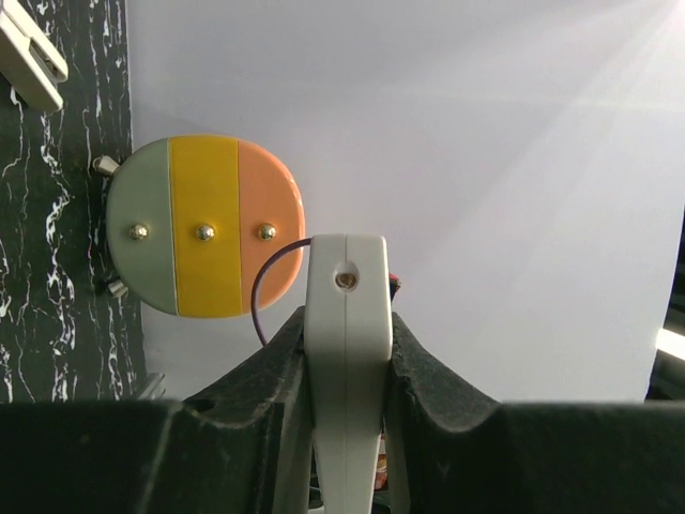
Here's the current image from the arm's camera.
(1) How far into the scene is the remote @ (346, 289), counting from the camera?
Options: 7 cm | 5 cm | 3 cm | 11 cm
Solution: 11 cm
(2) How far into the scene is the spot at (441, 88), counting from the camera?
Options: 56 cm | 78 cm
Solution: 78 cm
(3) How far into the scene is the spot at (107, 230), counting from the camera?
Options: 56 cm | 102 cm
Solution: 56 cm
(4) How far into the scene is the spot at (325, 359), counting from the camera?
Options: 11 cm | 20 cm | 38 cm | 72 cm
Solution: 11 cm
(5) How far into the scene is the spot at (20, 356), counting from the camera?
Options: 20 cm | 42 cm | 90 cm
Solution: 42 cm
(6) How far into the scene is the spot at (350, 137), counting from the camera?
Options: 170 cm | 79 cm | 36 cm
Solution: 79 cm
(7) depth of the spot at (605, 58)
Options: 40 cm | 10 cm | 21 cm | 79 cm
Solution: 79 cm
(8) Estimate, in the real 3D scene, the distance from the remote @ (346, 289) to the spot at (605, 58).
Options: 89 cm | 139 cm
Solution: 89 cm
